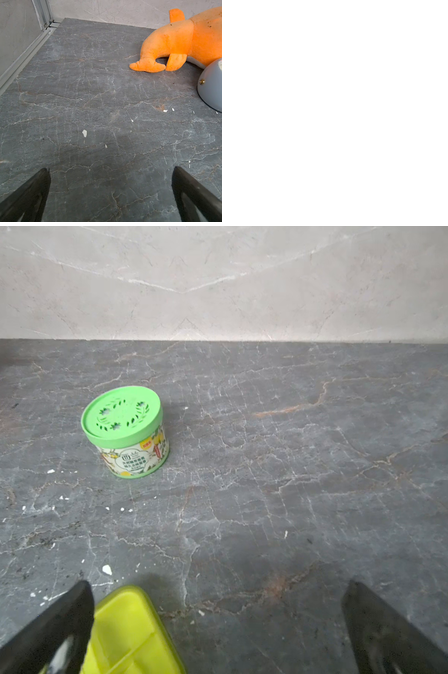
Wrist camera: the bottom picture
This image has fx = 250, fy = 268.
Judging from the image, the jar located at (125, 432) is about 8.4 cm long.
